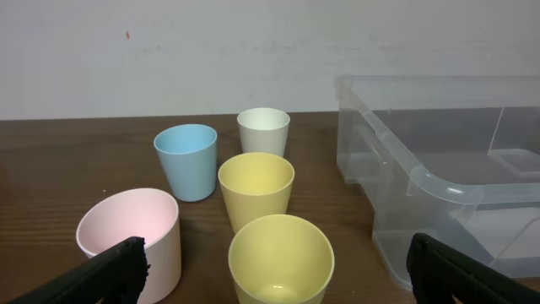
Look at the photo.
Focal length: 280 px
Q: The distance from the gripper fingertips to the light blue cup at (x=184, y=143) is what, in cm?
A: 29.5 cm
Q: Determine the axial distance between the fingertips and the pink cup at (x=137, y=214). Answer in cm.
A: 13.6 cm
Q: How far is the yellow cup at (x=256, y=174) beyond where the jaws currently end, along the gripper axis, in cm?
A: 20.3 cm
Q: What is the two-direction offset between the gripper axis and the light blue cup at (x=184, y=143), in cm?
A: 11.6 cm to the left and 7.8 cm down
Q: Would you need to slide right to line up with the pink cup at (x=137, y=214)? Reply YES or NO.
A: NO
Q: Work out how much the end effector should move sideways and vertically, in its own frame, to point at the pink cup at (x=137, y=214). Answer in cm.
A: 12.7 cm to the left and 9.4 cm down
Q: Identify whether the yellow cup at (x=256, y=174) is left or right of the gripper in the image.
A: left
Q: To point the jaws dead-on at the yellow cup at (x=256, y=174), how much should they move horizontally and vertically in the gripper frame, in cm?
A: 1.8 cm to the left and 9.0 cm down
